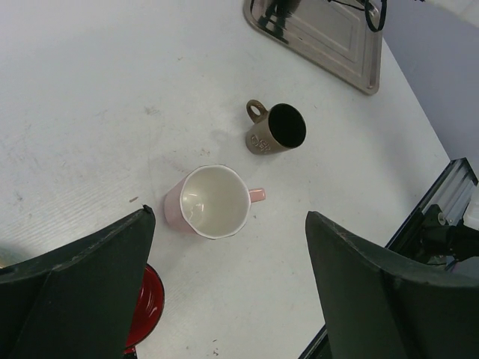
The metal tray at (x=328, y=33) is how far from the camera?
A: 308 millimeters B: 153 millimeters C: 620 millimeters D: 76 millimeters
C
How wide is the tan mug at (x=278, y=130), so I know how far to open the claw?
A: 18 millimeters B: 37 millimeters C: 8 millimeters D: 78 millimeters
D
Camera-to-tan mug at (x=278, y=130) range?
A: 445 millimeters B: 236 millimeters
A
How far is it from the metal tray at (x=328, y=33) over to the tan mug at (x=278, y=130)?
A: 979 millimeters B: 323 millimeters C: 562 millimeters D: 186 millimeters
B
